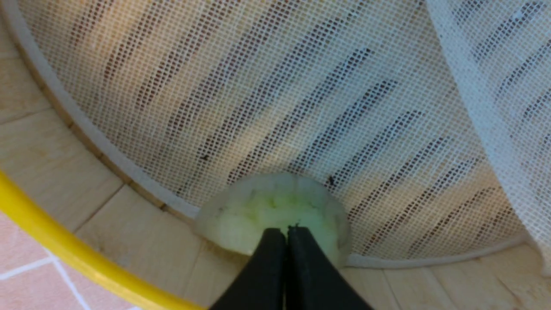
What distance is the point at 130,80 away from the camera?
0.424 ft

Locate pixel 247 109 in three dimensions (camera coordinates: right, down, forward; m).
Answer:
(-0.010, -0.017, 0.133)

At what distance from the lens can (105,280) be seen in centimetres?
10.2

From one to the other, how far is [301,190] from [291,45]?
49mm

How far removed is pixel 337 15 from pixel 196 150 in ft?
0.215

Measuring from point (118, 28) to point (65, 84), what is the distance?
0.026m

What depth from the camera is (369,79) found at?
5.15 inches

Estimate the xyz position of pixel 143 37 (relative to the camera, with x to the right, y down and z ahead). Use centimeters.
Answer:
(-4.3, -3.9, 12.5)

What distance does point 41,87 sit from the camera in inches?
4.99

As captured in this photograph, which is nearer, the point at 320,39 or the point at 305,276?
the point at 305,276

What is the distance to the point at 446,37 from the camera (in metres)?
0.127

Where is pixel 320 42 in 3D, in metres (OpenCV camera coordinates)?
(0.014, -0.038, 0.127)

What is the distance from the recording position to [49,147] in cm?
12.0

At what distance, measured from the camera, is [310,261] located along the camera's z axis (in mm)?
93

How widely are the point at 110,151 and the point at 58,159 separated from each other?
0.059 ft

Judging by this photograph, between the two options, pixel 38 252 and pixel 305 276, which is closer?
pixel 305 276

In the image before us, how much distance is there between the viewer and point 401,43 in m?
0.127

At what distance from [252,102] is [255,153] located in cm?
1.8

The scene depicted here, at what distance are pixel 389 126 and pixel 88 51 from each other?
103 mm

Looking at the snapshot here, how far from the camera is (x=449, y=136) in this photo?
0.138 meters

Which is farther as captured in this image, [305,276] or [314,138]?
[314,138]
